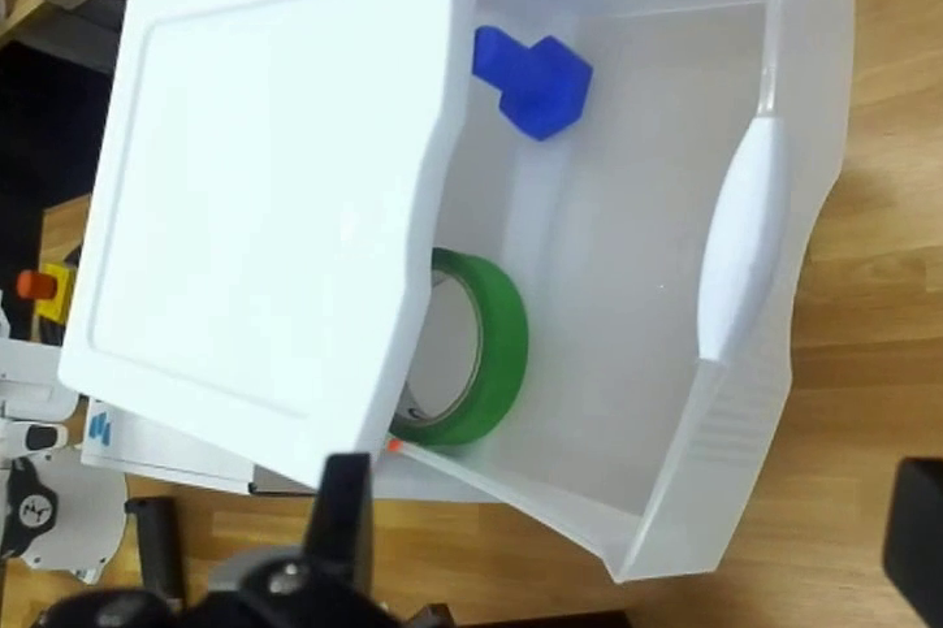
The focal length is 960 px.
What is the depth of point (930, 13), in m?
0.584
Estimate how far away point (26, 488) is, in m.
1.217
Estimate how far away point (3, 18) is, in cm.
166.4
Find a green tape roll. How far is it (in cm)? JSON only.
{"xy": [454, 424], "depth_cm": 48.3}
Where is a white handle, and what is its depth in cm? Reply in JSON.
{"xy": [749, 216], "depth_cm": 33.2}
